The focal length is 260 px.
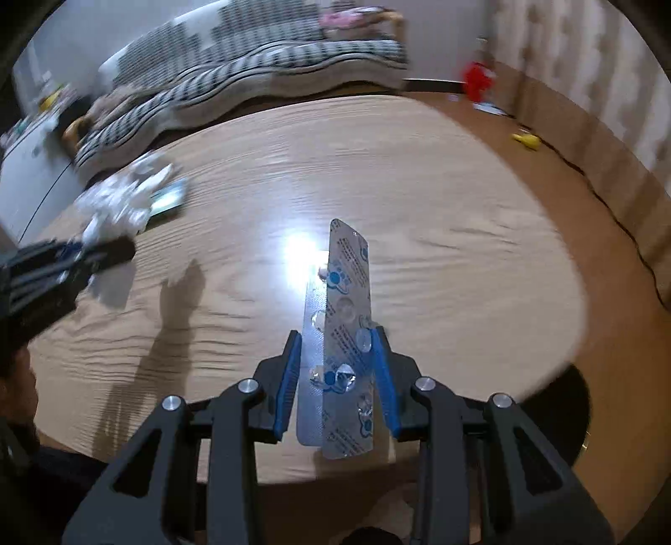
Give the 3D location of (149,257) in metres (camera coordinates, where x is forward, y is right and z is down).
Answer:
(0.223, -0.202, -0.018)

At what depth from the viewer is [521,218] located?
21.3 cm

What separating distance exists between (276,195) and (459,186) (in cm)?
19.4

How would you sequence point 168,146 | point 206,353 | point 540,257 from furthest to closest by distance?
point 168,146, point 540,257, point 206,353

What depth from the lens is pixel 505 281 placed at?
0.18m

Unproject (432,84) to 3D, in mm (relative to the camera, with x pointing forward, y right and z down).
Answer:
(1519, 756, -1501)

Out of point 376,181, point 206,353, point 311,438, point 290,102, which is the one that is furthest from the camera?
point 290,102

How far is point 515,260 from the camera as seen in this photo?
0.611ft

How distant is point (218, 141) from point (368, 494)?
0.47 meters

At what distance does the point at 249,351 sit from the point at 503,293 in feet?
0.64

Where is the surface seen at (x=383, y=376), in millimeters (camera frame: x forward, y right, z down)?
(89, 17, 38)

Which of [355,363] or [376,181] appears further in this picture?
[376,181]

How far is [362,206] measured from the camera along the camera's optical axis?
0.23 m

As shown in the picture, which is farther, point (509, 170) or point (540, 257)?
point (509, 170)

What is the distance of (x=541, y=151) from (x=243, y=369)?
1827 millimetres

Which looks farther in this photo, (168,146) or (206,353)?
(168,146)

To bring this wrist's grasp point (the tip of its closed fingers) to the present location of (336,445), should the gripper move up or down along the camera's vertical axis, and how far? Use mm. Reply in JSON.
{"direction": "down", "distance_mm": 34}

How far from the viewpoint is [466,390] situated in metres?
0.14

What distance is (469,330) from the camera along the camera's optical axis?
0.520 feet

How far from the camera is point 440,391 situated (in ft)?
0.24

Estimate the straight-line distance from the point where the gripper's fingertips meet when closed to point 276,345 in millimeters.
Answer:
56

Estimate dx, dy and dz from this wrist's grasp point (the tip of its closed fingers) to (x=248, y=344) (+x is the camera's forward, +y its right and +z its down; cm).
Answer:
(3.7, -6.3, 1.2)

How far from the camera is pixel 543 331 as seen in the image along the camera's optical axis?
149mm

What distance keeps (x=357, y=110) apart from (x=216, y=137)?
0.810 feet

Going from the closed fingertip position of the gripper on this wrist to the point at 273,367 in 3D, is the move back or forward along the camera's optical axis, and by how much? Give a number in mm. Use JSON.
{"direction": "back", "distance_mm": 39}

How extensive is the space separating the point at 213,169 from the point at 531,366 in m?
0.41

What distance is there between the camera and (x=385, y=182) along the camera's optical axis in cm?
24.9
